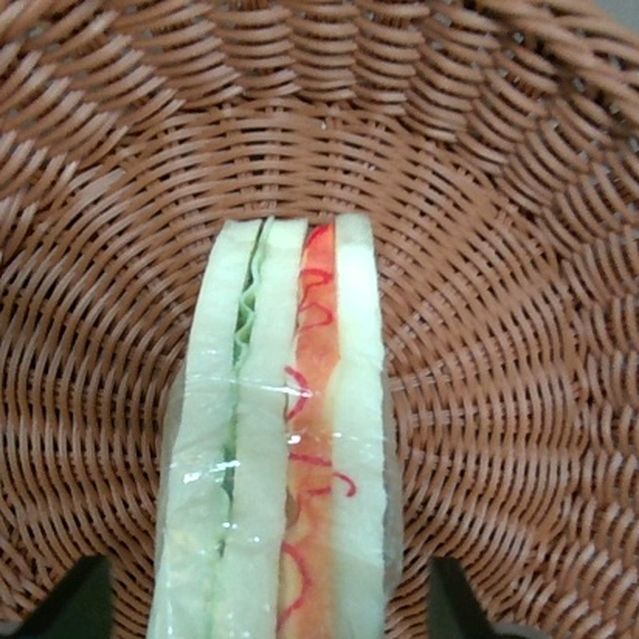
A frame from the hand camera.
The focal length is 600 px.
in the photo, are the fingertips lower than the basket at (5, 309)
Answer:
Yes.
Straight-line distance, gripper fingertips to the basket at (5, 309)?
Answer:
The fingertips are 13.0 centimeters from the basket at (5, 309).
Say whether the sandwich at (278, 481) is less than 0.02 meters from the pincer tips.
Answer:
no
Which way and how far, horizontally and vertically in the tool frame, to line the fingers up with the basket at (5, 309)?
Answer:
The in-plane displacement from the gripper axis to the basket at (5, 309) amounts to 9.5 centimeters to the left and 6.9 centimeters up.
